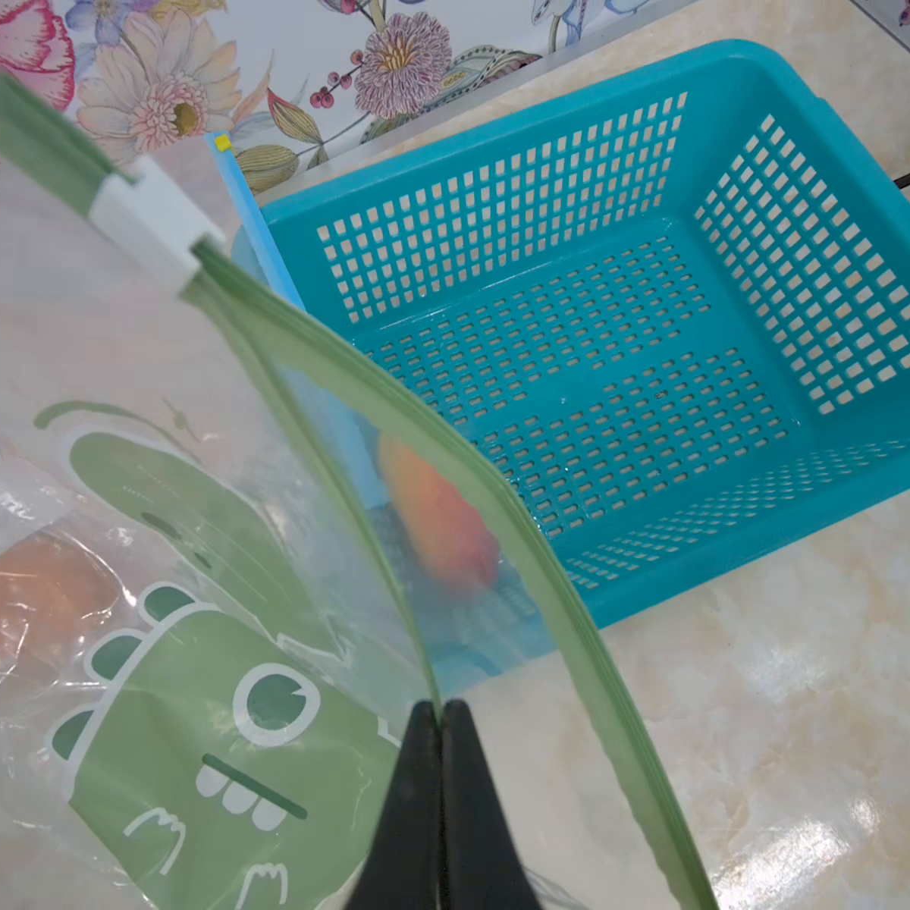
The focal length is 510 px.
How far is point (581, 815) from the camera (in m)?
0.286
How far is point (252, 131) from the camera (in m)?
0.397
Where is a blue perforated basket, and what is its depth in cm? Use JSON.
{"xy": [747, 315], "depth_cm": 35.8}
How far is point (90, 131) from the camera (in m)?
0.342
